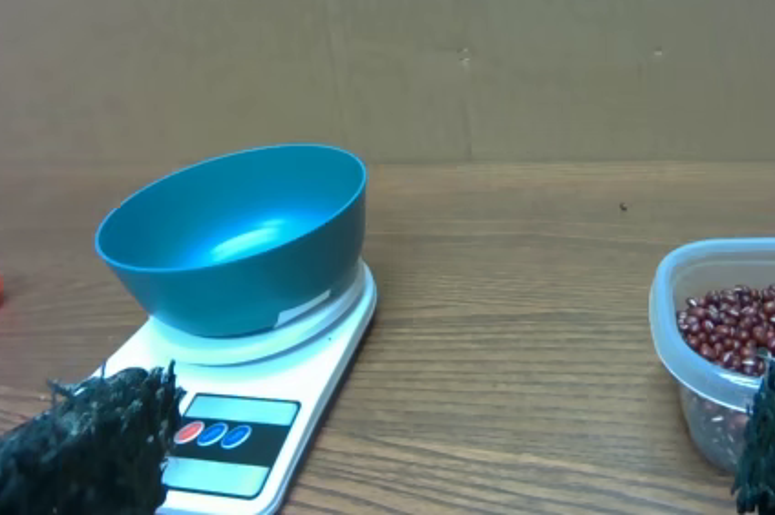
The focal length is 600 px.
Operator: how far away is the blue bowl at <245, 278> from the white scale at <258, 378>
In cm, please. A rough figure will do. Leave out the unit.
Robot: 7
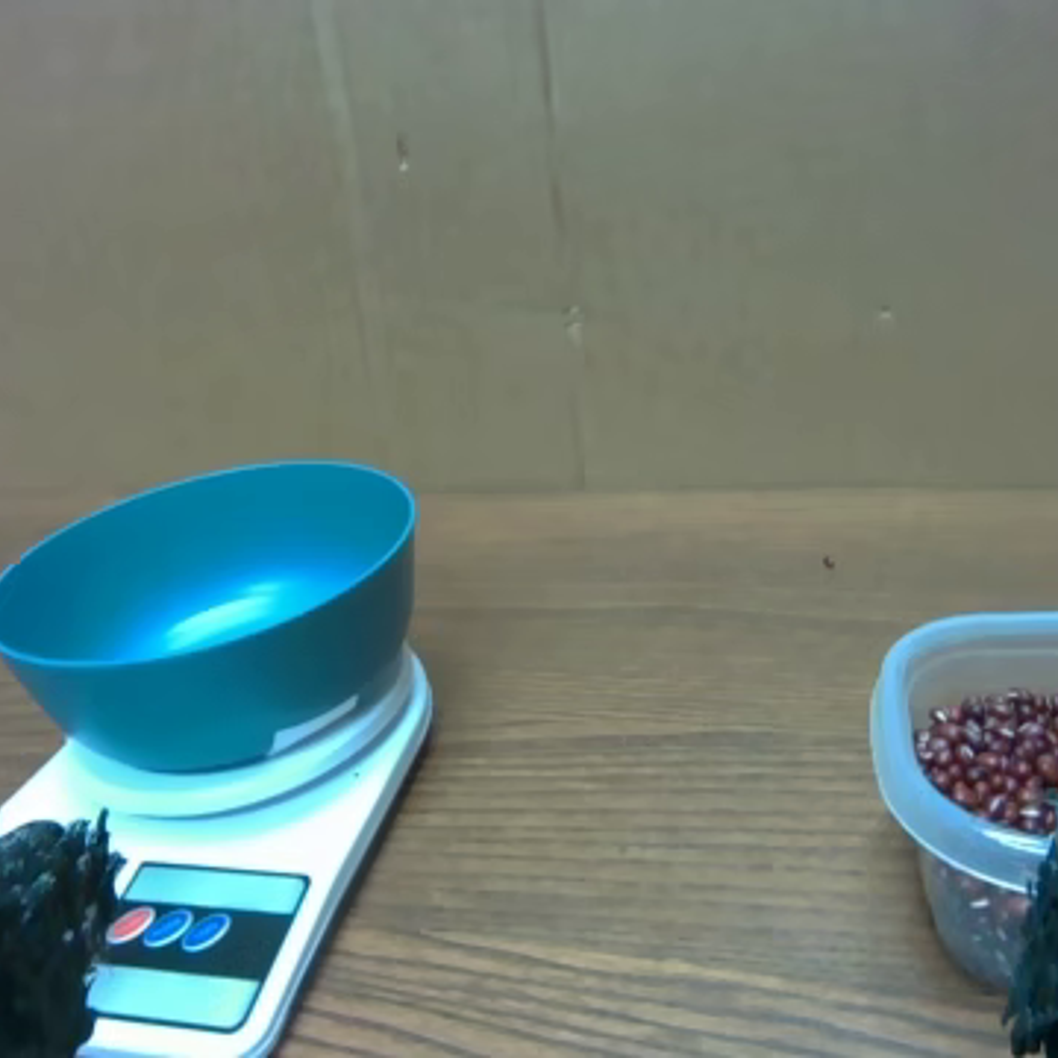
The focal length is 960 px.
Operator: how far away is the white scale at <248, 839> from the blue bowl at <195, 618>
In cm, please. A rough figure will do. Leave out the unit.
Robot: 14
